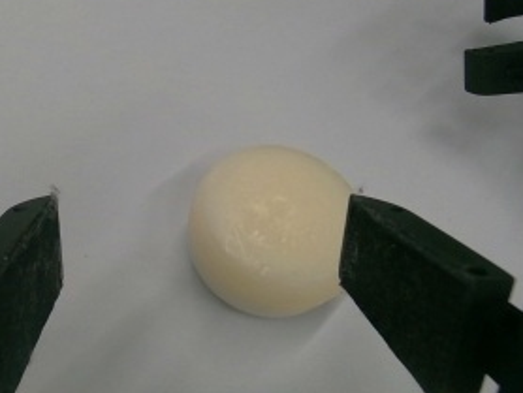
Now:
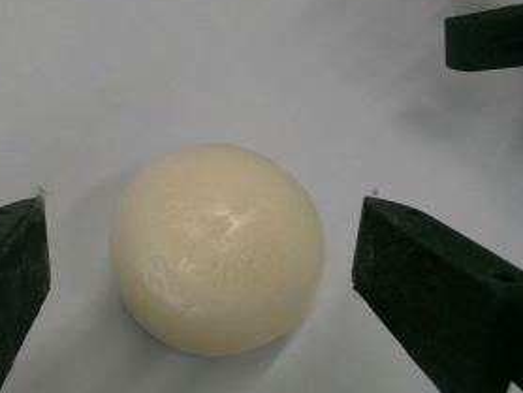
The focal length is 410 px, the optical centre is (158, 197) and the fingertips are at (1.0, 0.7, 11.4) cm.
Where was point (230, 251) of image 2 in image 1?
[292, 227]
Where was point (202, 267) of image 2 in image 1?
[270, 239]
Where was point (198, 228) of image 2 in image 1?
[266, 209]
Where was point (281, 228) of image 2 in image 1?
[330, 212]
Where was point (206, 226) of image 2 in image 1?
[271, 208]
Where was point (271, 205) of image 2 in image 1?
[320, 195]
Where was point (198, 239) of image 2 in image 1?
[267, 217]
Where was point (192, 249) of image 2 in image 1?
[262, 224]
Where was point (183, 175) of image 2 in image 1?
[250, 169]
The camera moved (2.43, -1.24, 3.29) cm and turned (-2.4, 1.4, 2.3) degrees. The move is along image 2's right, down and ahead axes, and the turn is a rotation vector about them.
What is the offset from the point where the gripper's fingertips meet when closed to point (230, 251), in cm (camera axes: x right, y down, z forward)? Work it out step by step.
In image 1: (292, 227)
Lens distortion: small
Without the rotation = (292, 227) rotated by (2.4, -1.4, -2.3) degrees = (281, 204)
Disparity in x = 281 - 230 = 51 px
Pixels from centre = 281 - 158 = 123 px
Depth = (focal length * move right - pixels from centre * move ahead) / disparity = (410 * 2.43 - 123 * 3.29) / 51 = (996.3 - 404.67) / 51 = 591.63 / 51 = 11.6 cm
Right of the camera = (x - centre x) * depth / focal length = (230 - 158) * 11.6 / 410 = 2.0 cm
Down from the camera = (y - centre y) * depth / focal length = (251 - 197) * 11.6 / 410 = 1.5 cm
From the fingertips = (right, down, depth) - fingertips = (2.0, 1.5, 11.6) - (1.0, 0.7, 11.4) = (1.0, 0.8, 0.2) cm
Would closing now pinch that exact spot? yes
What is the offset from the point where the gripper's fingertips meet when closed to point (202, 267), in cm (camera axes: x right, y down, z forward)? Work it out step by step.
In image 1: (270, 239)
Lens distortion: small
Without the rotation = (270, 239) rotated by (2.4, -1.4, -2.3) degrees = (260, 217)
Disparity in x = 260 - 202 = 58 px
Pixels from centre = 260 - 158 = 102 px
Depth = (focal length * move right - pixels from centre * move ahead) / disparity = (410 * 2.43 - 102 * 3.29) / 58 = (996.3 - 335.58) / 58 = 660.72 / 58 = 11.4 cm
Right of the camera = (x - centre x) * depth / focal length = (202 - 158) * 11.4 / 410 = 1.2 cm
Down from the camera = (y - centre y) * depth / focal length = (267 - 197) * 11.4 / 410 = 1.9 cm
From the fingertips = (right, down, depth) - fingertips = (1.2, 1.9, 11.4) - (1.0, 0.7, 11.4) = (0.2, 1.2, 0.0) cm
Would closing now pinch that exact spot? maybe
